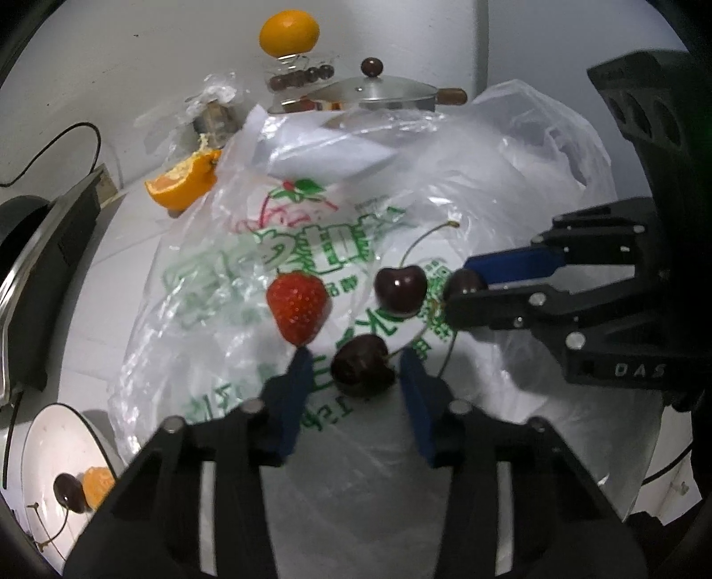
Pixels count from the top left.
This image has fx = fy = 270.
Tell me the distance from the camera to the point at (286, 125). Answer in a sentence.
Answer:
The point at (286, 125) is at a depth of 11.3 cm.
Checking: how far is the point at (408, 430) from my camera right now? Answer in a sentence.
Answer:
The point at (408, 430) sits 10.9 cm from the camera.
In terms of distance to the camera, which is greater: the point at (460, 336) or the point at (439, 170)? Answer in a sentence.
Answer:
Of the two, the point at (460, 336) and the point at (439, 170), the farther is the point at (439, 170).
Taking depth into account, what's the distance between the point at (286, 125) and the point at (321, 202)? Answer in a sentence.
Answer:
The straight-line distance between the point at (286, 125) and the point at (321, 202) is 5.0 cm.
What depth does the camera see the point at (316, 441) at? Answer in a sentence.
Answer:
Measured from the camera, the point at (316, 441) is 10.9 cm away.
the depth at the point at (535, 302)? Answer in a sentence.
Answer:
From the lens, the point at (535, 302) is about 9.0 cm away.
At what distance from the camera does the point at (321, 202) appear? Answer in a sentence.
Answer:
The estimated depth of the point at (321, 202) from the camera is 15.0 cm.
